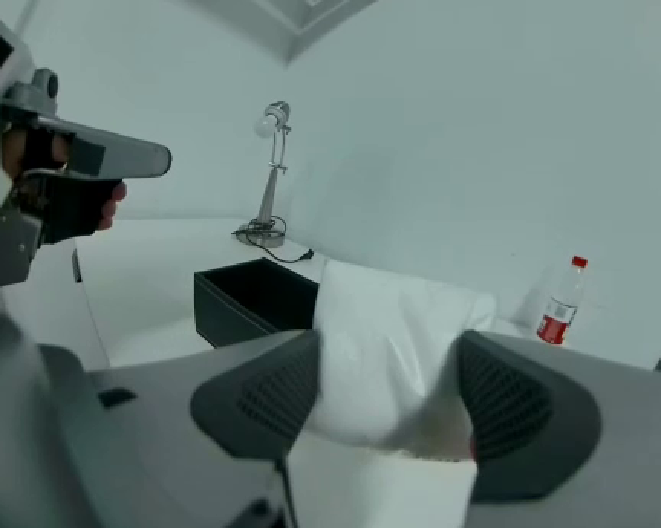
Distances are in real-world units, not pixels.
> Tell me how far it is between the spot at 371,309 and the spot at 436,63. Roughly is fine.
~30 inches
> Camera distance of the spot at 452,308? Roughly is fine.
~4 inches
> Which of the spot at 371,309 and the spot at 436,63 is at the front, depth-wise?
the spot at 371,309
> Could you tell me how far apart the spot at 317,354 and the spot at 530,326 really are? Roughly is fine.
~25 inches
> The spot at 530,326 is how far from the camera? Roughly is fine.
~18 inches
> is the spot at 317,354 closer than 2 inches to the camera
nope
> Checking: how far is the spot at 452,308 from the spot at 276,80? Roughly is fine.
~43 inches
